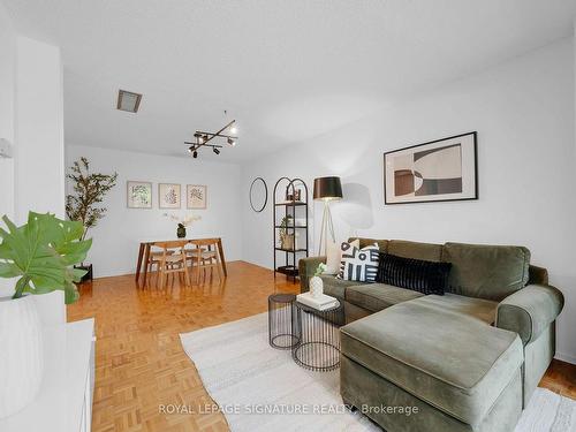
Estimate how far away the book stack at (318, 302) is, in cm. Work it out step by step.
Endpoints: (296, 295), (338, 306)
Physical size: about 35.1 cm
Size in the image = sqrt((338 - 296)^2 + (306 - 295)^2) = 43 px
Focal length: about 260 px
Depth = focal length * physical size / size in the image = 260 * 35.1 / 43 = 212.2 cm
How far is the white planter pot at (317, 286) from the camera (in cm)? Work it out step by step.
Endpoints: (316, 276), (316, 297)
Physical size: about 17.8 cm
Size in the image = 297 - 276 = 21 px
Depth = focal length * physical size / size in the image = 260 * 17.8 / 21 = 220.4 cm
